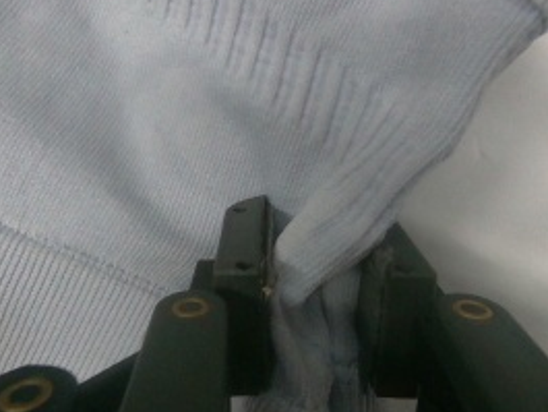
Of the spot at pixel 389,67 and the garment @ 79,123, the camera is closer to the spot at pixel 389,67.
Between the spot at pixel 532,384 and the spot at pixel 449,170, the one more in the foreground is the spot at pixel 532,384.
Of the spot at pixel 313,162 and the spot at pixel 216,338, nearest the camera position is the spot at pixel 216,338.
The spot at pixel 240,317 sits 7.4 centimeters from the camera.
The spot at pixel 389,67 and the garment @ 79,123 sit about 7.2 centimeters from each other.
The spot at pixel 501,247 is at a depth of 11.3 centimeters.
